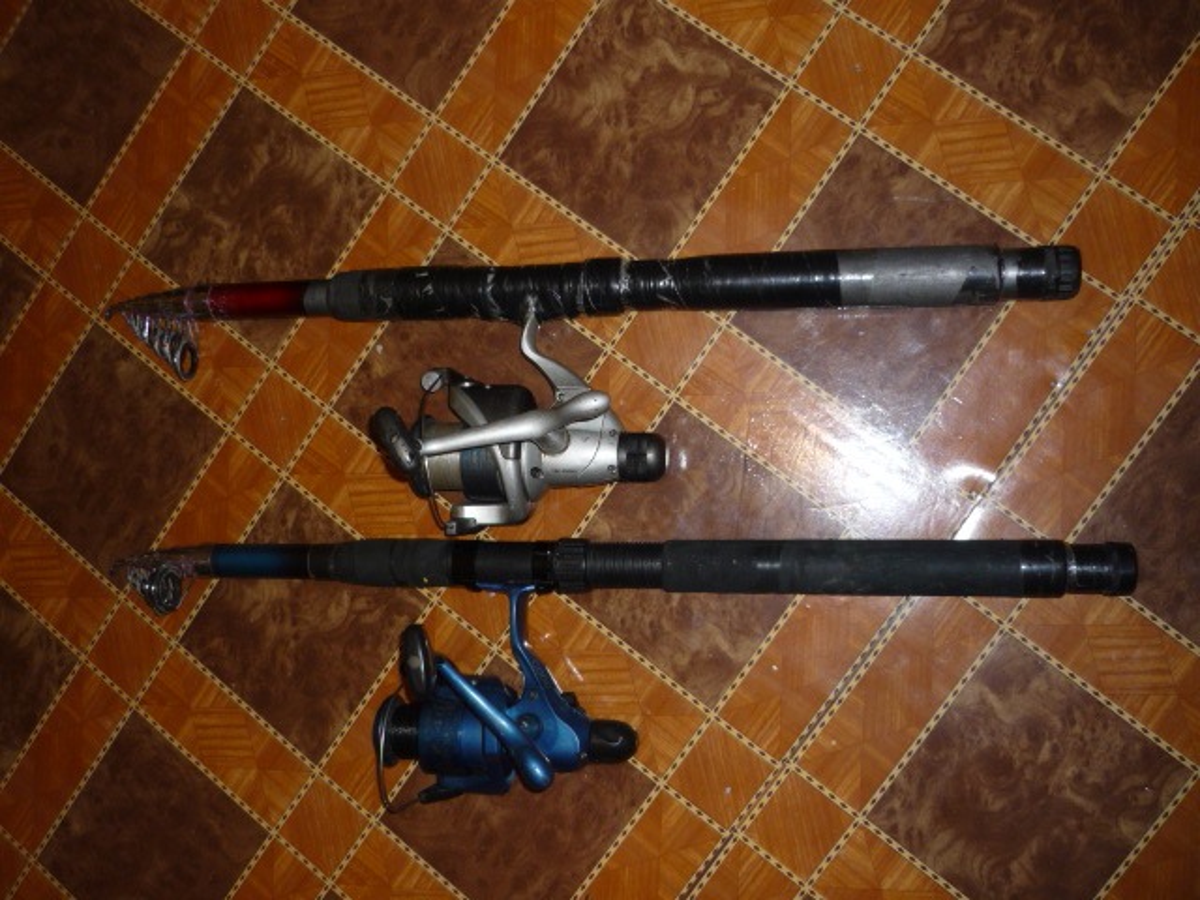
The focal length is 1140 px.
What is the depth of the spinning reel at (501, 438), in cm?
60.2
